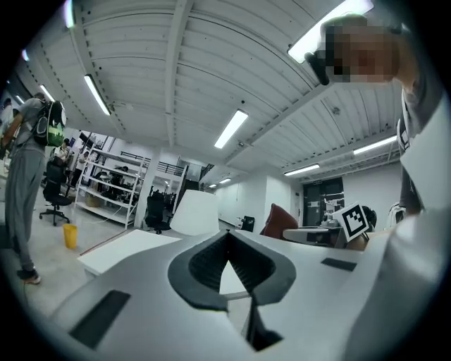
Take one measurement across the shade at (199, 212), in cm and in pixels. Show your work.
True size ≈ 18.0 cm
Edges: (175, 212), (217, 212)
Size in the image = 217 - 175 = 42 px
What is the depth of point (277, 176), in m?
3.768
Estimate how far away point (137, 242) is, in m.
0.505
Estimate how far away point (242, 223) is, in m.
3.839
